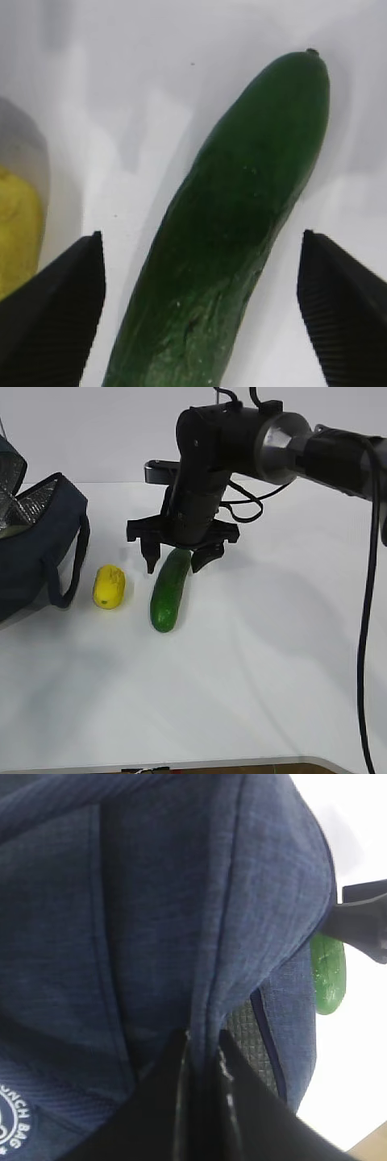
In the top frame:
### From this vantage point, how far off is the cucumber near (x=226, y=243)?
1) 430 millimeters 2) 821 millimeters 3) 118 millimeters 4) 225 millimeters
3

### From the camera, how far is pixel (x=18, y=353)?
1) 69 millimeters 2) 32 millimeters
1

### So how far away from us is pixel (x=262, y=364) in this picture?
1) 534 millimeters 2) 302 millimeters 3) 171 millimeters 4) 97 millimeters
3

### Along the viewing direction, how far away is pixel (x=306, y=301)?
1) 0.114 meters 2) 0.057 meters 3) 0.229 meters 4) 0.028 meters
1

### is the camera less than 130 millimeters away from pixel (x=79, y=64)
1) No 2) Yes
1

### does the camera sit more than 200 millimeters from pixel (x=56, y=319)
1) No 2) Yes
1

